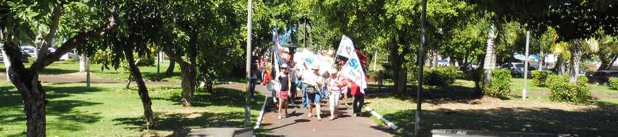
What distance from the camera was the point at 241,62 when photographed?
19.7 metres

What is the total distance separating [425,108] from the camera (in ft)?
53.1

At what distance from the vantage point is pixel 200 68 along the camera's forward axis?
18.0 metres

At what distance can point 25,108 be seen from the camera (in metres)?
6.57

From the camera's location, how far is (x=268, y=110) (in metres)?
15.3

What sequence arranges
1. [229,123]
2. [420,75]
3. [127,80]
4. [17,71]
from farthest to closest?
[127,80] → [229,123] → [420,75] → [17,71]

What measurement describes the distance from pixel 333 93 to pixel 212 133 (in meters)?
6.96

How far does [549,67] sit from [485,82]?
64023 mm

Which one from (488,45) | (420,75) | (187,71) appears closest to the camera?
(420,75)

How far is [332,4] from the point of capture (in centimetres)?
1833

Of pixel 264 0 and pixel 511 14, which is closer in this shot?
pixel 511 14

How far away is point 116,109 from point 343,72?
6.13 metres

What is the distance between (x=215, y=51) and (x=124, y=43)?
714 centimetres

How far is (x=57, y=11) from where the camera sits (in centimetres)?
562

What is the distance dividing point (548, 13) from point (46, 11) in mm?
9470

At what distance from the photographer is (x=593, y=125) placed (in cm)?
1293

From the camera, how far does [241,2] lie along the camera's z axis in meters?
16.1

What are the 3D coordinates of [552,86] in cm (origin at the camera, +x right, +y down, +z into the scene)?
(958, 69, 2034)

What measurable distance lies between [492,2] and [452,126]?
3924mm

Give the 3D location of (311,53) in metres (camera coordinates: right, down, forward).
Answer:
(0.11, -0.55, 19.72)

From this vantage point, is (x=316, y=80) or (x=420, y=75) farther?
(x=316, y=80)

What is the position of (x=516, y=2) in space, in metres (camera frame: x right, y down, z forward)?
(3.49, -1.10, 8.70)

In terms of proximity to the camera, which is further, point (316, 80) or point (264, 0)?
point (264, 0)
